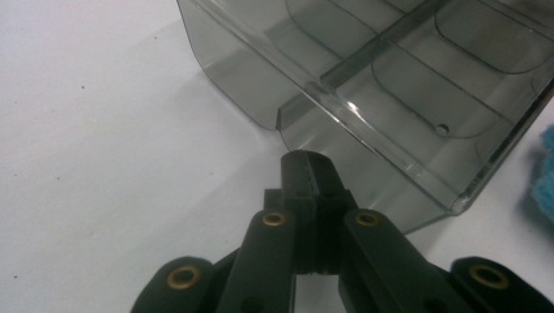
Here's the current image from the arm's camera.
Input: Estimate how far the smoky tray at (392, 98) lies from the spot at (322, 162) in the physical scene. (Unit: metres) Digits only.
Output: 0.070
Input: What's the distance from my viewpoint to the spot at (322, 162) (metres)? Digits only.
Output: 0.093
Input: From the spot at (467, 50), how far is the spot at (13, 223) (metres)? Digits only.
Output: 0.225
Input: Estimate the camera's range to the spot at (13, 223). (Unit: metres) Digits only.
Output: 0.106
Input: What's the z-distance of the smoky tray at (392, 98) from the camera (metres)? Digits only.
Output: 0.140
Input: Range to the spot at (538, 134) (metres)? Digits only.
Output: 0.134
